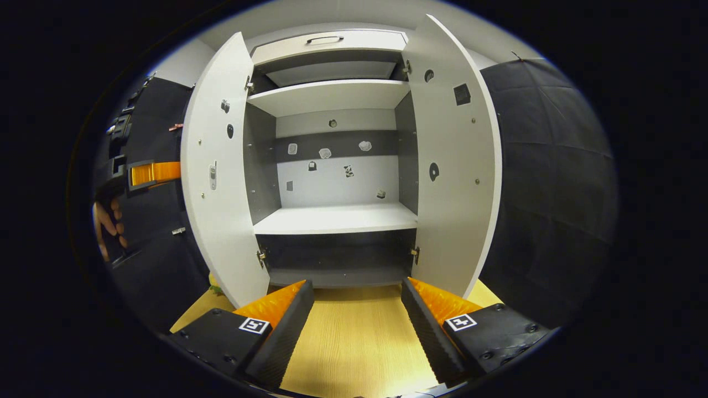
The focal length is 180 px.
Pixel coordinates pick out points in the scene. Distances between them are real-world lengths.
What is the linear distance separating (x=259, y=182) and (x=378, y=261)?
493 mm

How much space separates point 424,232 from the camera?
0.393 m

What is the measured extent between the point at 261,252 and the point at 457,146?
1.836 ft

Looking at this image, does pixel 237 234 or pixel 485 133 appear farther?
pixel 237 234

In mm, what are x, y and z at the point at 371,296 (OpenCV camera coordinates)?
(56, 361, 527)

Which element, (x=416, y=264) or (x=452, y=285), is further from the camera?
(x=416, y=264)

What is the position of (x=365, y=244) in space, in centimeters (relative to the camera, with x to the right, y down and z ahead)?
(4.2, 19.1, 70.4)

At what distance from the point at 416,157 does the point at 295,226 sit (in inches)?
15.50

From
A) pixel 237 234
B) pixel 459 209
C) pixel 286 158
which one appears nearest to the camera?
pixel 459 209

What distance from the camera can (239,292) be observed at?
0.983 feet

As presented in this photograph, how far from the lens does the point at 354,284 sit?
47.2cm

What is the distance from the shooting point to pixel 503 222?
705 mm

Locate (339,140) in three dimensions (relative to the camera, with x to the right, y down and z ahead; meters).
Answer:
(-0.057, -0.264, 0.618)

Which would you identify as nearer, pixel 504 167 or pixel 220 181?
pixel 220 181

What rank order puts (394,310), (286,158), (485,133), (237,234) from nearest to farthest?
(485,133)
(237,234)
(394,310)
(286,158)

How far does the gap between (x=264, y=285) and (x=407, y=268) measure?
45.2cm

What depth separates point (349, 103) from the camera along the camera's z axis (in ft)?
1.744

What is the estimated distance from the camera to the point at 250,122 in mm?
414

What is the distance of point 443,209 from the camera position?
0.302 meters

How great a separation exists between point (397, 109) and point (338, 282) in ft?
2.300

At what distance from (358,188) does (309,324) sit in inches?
22.11

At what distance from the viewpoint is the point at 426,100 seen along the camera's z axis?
0.296 metres

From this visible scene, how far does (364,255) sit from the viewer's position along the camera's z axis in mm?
628
